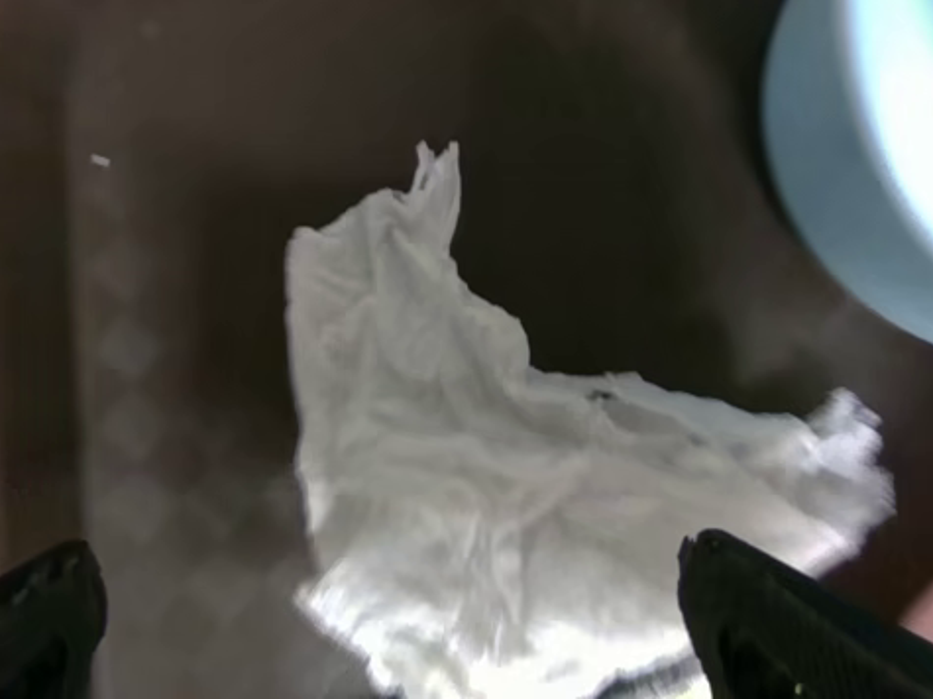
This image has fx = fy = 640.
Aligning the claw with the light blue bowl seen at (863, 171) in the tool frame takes 7 centimeters to the right and 6 centimeters up.
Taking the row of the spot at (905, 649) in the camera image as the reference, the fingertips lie above it.
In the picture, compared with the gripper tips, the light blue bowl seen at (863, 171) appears higher.
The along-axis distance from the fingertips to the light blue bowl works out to 2 centimeters.
